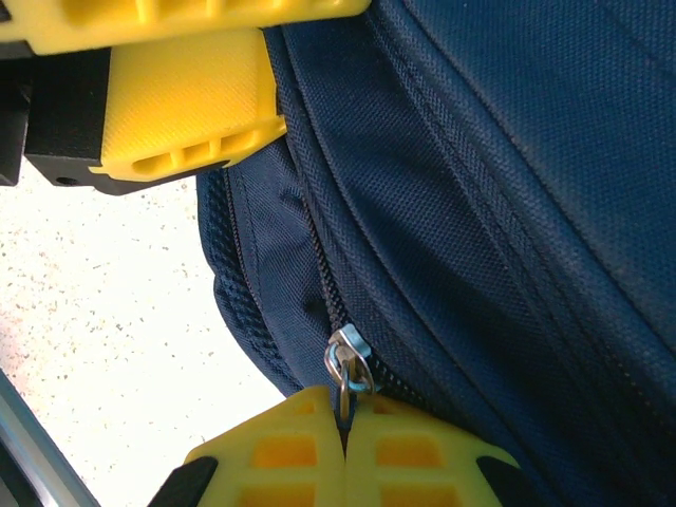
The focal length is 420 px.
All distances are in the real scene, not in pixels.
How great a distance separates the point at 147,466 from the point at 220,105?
215mm

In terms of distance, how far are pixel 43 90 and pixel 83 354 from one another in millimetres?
210

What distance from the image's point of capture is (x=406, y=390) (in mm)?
79

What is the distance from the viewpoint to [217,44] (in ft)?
0.331

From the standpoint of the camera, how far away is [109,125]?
0.097 metres

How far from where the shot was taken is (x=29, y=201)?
0.288m

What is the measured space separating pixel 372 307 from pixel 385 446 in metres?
0.025

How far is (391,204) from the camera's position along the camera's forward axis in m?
0.081

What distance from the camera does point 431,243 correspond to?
3.14 inches

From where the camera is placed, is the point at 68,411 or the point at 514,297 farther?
the point at 68,411

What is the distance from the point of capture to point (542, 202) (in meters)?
0.066

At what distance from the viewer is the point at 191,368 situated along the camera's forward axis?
22.6cm

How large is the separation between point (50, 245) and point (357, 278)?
276 millimetres

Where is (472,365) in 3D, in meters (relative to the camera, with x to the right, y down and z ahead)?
(0.023, 0.019, 0.073)

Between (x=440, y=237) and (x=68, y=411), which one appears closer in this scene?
(x=440, y=237)

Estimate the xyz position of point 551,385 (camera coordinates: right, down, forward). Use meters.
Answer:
(0.037, 0.022, 0.071)

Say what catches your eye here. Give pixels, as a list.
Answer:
- backpack (528, 212)

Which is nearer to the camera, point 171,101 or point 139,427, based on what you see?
point 171,101
